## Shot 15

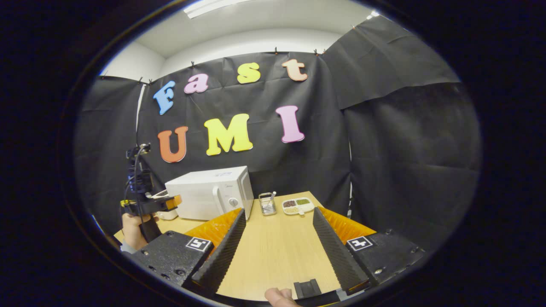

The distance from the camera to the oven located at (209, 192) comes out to 0.53 meters.
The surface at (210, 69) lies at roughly 0.87 meters from the camera.
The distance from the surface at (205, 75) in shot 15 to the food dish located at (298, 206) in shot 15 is 1.31 meters.
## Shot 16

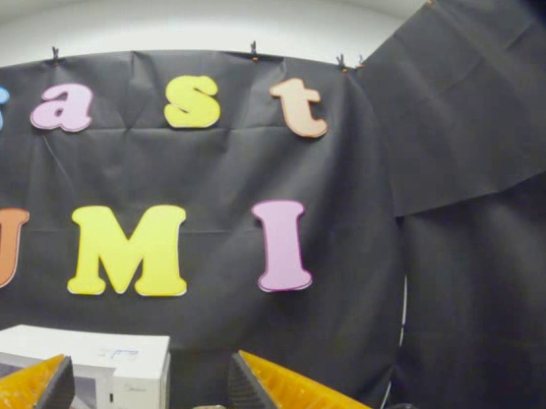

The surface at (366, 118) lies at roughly 1.19 meters from the camera.
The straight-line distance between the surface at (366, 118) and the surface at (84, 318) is 1.27 meters.
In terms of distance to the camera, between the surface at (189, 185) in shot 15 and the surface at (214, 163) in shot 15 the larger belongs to the surface at (214, 163) in shot 15.
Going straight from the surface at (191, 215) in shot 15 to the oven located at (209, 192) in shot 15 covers 0.22 meters.
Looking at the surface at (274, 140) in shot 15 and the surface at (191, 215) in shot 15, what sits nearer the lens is the surface at (191, 215) in shot 15.
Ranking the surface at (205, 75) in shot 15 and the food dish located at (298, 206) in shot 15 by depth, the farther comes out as the surface at (205, 75) in shot 15.
